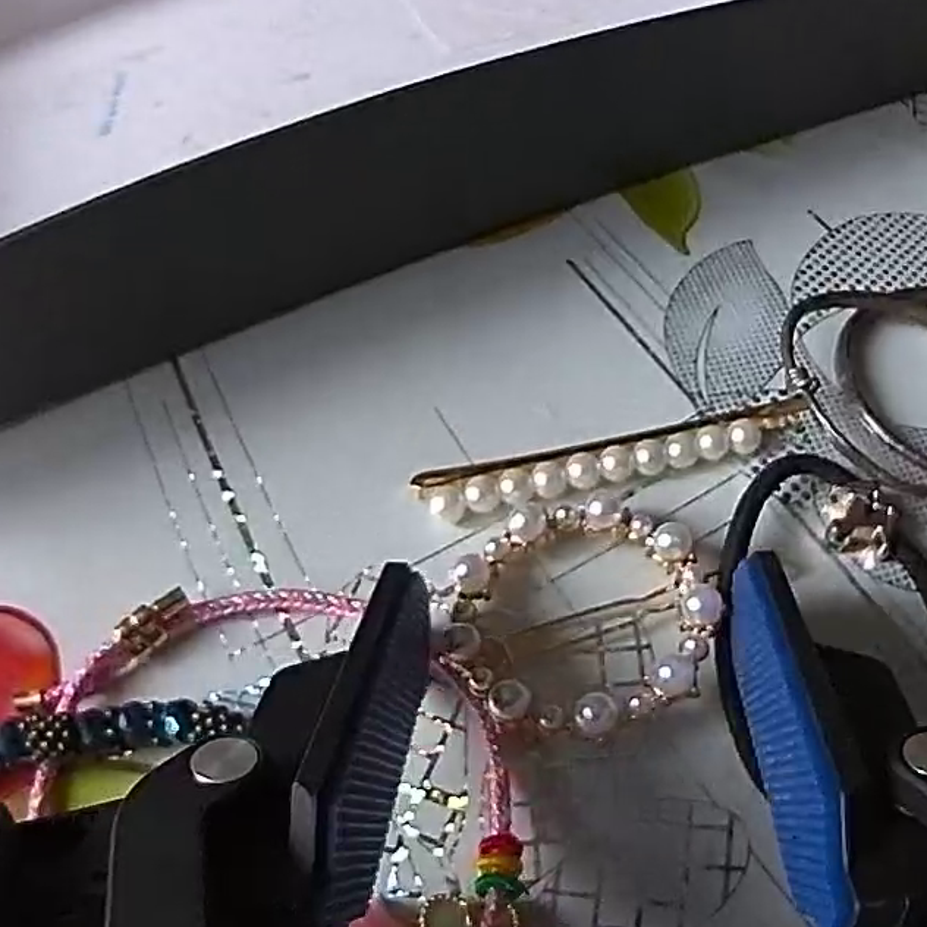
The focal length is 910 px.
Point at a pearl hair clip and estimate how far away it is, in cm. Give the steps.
Pixel: (710, 437)
Edge pixels: (424, 501), (792, 421)
Size in the image = sqrt((792 - 424)^2 + (501 - 421)^2) = 377 px
Real size ≈ 6.3 cm
Distance from the camera = focal length * real size / size in the image = 910 * 6.3 / 377 = 15.2 cm
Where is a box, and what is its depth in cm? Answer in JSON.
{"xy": [213, 94], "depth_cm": 21.0}
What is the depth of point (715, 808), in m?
0.112
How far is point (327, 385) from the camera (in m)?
0.157
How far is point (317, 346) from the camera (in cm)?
16.3
